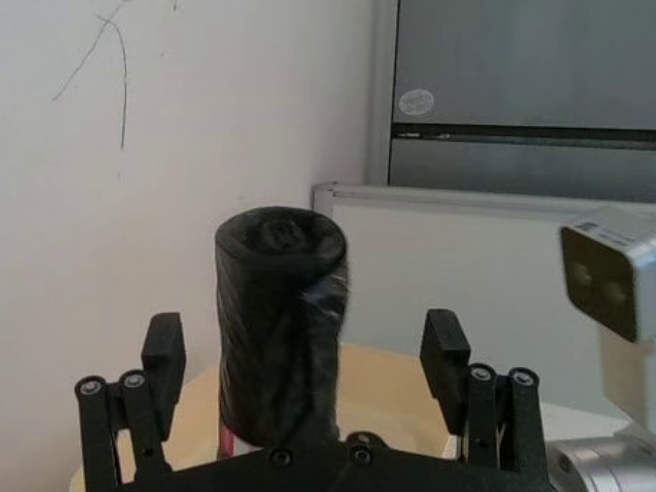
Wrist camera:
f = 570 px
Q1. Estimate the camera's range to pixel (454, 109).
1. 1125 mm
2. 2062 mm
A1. 1

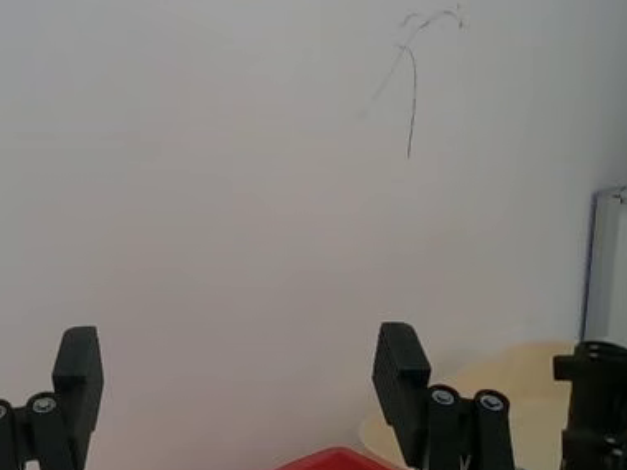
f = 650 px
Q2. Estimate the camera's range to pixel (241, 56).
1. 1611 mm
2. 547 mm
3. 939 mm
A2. 2

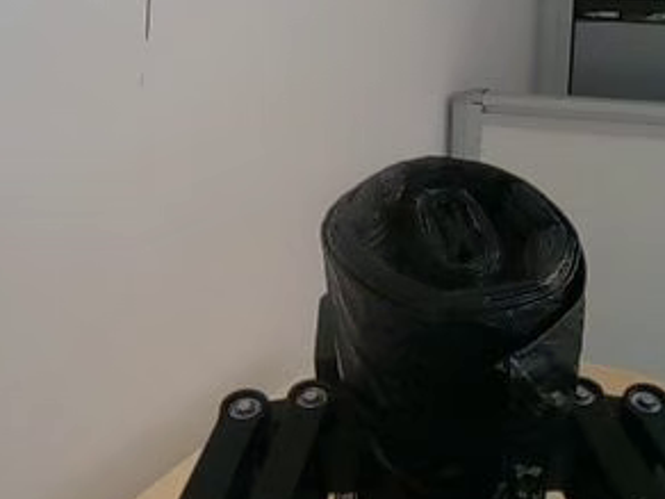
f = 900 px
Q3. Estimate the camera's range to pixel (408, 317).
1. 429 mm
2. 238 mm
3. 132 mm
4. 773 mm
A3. 3

